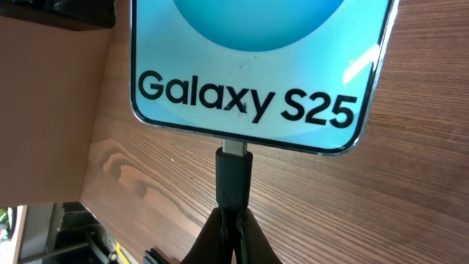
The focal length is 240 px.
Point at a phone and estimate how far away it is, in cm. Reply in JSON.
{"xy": [254, 70], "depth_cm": 6.2}
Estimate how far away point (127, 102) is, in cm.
62.7
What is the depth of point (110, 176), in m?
0.64
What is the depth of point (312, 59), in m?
0.06
